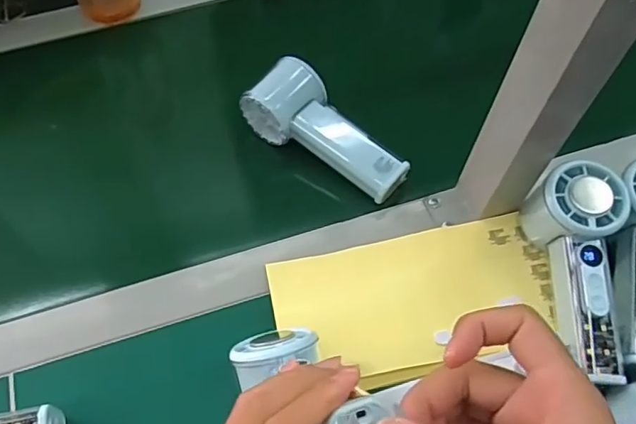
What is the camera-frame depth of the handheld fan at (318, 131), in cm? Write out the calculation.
Edge pixels: (262, 78), (386, 199)
Real size across the view ≈ 15.0 cm
Apparent size = √((386 − 262)² + (199 − 78)²) = 173 px
Focal length ≈ 530 px
Distance from the camera = focal length × real size / apparent size = 530 × 15.0 / 173 = 46.0 cm
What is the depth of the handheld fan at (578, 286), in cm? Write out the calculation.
Edge pixels: (599, 163), (595, 384)
Real size across the view ≈ 16.0 cm
Apparent size = √((599 − 595)² + (384 − 163)²) = 221 px
Distance from the camera = focal length × real size / apparent size = 530 × 16.0 / 221 = 38.4 cm
